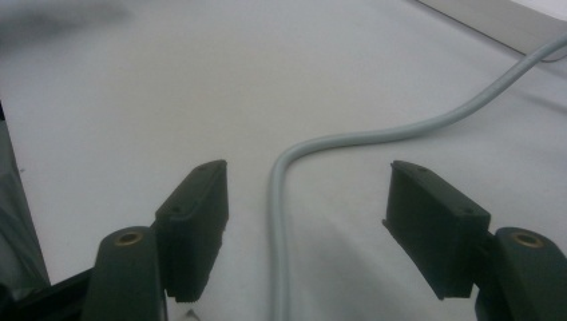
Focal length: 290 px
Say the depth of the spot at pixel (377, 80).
20.2 centimetres
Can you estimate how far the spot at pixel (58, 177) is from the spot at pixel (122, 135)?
4.4 centimetres
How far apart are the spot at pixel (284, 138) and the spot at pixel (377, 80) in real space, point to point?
8.1 centimetres
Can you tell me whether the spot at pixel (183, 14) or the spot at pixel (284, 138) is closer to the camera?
The spot at pixel (284, 138)
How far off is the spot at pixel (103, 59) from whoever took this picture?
24.8 centimetres
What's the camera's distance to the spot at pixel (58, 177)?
17.6 centimetres
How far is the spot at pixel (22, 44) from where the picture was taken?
27.4 centimetres
